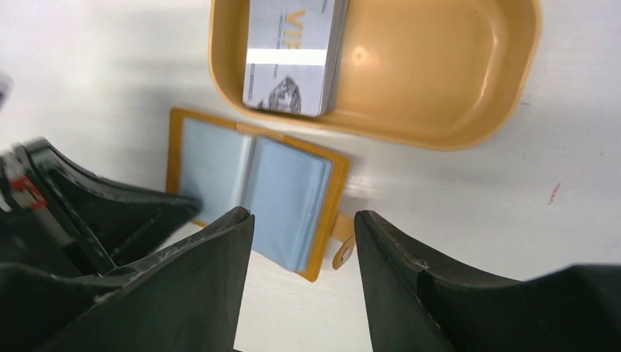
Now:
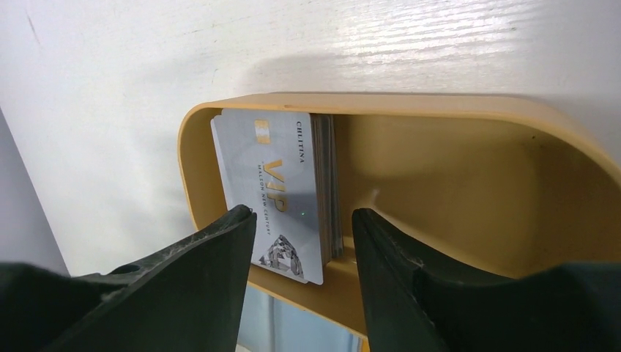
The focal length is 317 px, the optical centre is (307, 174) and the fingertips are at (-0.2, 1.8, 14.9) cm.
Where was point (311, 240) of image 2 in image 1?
[316, 76]
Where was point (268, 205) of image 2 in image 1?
[281, 51]
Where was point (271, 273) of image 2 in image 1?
[268, 112]
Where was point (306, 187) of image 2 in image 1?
[320, 36]
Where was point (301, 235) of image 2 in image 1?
[307, 73]
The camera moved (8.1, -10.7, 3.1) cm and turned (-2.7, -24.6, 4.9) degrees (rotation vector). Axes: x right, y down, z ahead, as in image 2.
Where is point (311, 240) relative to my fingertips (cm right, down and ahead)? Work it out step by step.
Same point in image 1: (316, 76)
Lens distortion: small
With the camera's turn undone = (316, 76) rotated by (2.7, 24.6, -4.9) degrees = (454, 41)
Parallax in y = 41 - 240 = -199 px
Pixels from centre = 41 - 174 = -133 px
Depth = (focal length * move down - pixels from centre * move ahead) / parallax = (317 * (-10.7) - (-133) * 3.1) / (-199) = (-3391.9 - (-412.3)) / (-199) = -2979.6 / (-199) = 15.0 cm
Right of the camera = (x - centre x) * depth / focal length = (311 - 307) * 15.0 / 317 = 0.2 cm
Down from the camera = (y - centre y) * depth / focal length = (240 - 174) * 15.0 / 317 = 3.1 cm
From the fingertips = (right, down, depth) - fingertips = (0.2, 3.1, 15.0) - (-0.2, 1.8, 14.9) = (0.4, 1.3, 0.1) cm
Is that point where the fingertips would close? yes
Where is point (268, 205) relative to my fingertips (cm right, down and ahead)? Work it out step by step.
Same point in image 1: (281, 51)
Lens distortion: small
With the camera's turn undone = (281, 51) rotated by (2.7, 24.6, -4.9) degrees = (410, 23)
Parallax in y = 23 - 205 = -182 px
Pixels from centre = 23 - 174 = -151 px
Depth = (focal length * move down - pixels from centre * move ahead) / parallax = (317 * (-10.7) - (-151) * 3.1) / (-182) = (-3391.9 - (-468.1)) / (-182) = -2923.8 / (-182) = 16.1 cm
Right of the camera = (x - centre x) * depth / focal length = (268 - 307) * 16.1 / 317 = -2.0 cm
Down from the camera = (y - centre y) * depth / focal length = (205 - 174) * 16.1 / 317 = 1.6 cm
From the fingertips = (right, down, depth) - fingertips = (-2.0, 1.6, 16.1) - (-0.2, 1.8, 14.9) = (-1.8, -0.2, 1.2) cm
Is that point where the fingertips would close? maybe
